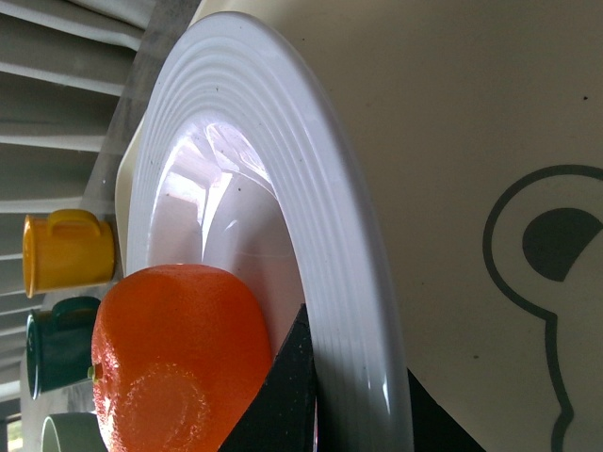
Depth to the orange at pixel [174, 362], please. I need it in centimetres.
11.2

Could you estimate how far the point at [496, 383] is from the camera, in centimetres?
9.4

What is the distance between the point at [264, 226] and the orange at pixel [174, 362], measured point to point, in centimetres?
6.0

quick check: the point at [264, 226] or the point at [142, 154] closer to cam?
point at [264, 226]

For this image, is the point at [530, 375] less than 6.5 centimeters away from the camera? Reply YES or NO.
NO

